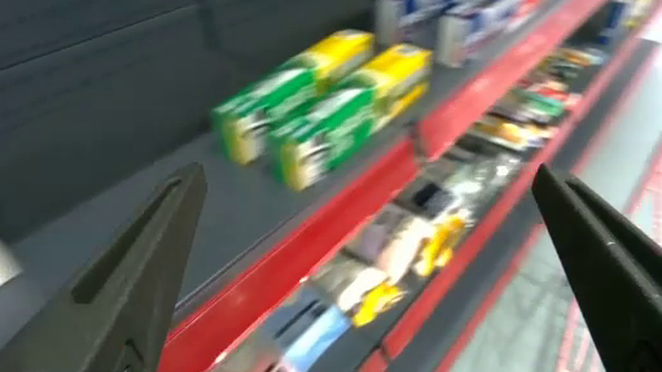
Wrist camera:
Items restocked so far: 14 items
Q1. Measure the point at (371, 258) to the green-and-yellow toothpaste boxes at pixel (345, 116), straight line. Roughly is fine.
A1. approx. 45 centimetres

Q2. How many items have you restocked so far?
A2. I have restocked 14 items so far.

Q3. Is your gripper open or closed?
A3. Open

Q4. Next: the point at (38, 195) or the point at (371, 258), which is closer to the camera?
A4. the point at (38, 195)

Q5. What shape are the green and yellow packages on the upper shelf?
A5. They are rectangular boxes.

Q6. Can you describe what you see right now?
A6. I see dark store-style shelves with red edges, holding green and yellow boxes on the upper level and assorted packaged items below, with my two dark gripper fingers at the sides.

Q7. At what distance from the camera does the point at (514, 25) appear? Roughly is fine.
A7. approx. 54 centimetres

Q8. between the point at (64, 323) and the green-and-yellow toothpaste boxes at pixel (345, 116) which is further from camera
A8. the green-and-yellow toothpaste boxes at pixel (345, 116)

